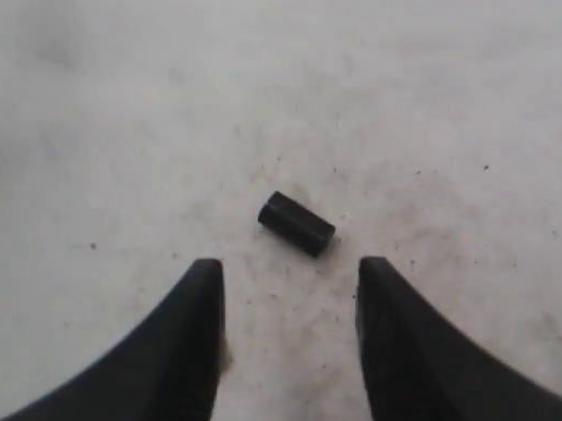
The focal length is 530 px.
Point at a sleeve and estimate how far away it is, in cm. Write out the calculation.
Position in the image: (296, 223)
Edge pixels: (264, 203), (328, 245)
Size in pixels = √((328 - 264)² + (245 - 203)²) = 77 px
Actual size ≈ 3.8 cm
Distance = focal length · actual size / size in pixels = 530 · 3.8 / 77 = 26.2 cm
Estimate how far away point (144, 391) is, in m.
0.068
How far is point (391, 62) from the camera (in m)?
0.316
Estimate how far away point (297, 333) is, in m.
0.252
